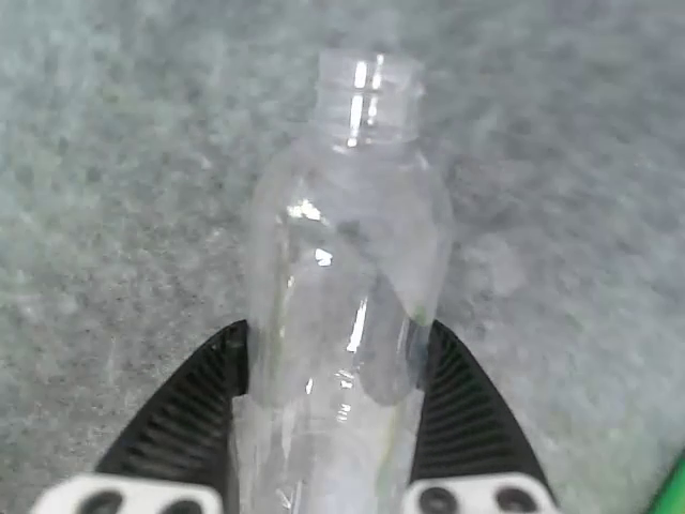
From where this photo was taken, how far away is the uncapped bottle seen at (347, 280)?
Approx. 14.1 cm

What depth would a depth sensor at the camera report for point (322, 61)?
Approx. 14.0 cm

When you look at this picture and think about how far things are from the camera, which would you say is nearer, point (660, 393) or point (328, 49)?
Point (328, 49)

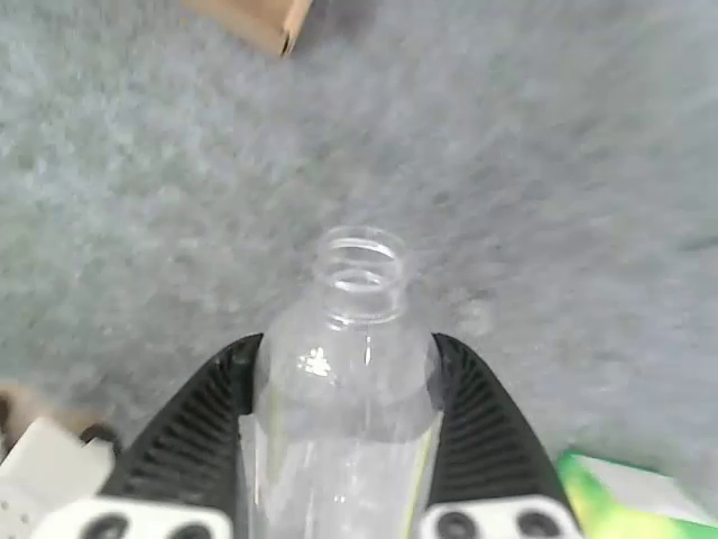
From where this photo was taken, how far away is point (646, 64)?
Approx. 24.8 cm

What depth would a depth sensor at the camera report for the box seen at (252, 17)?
Approx. 21.5 cm

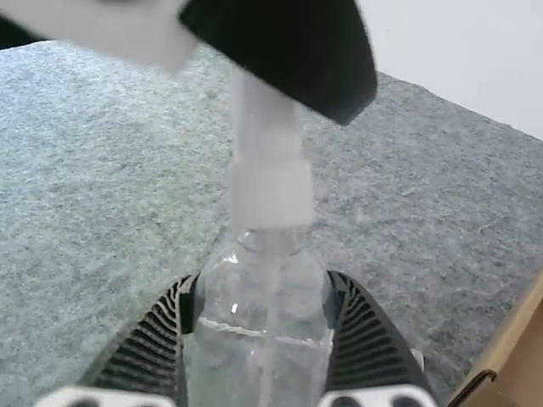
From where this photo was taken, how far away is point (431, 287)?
Approx. 23.0 cm

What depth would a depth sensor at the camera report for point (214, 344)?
Approx. 11.7 cm

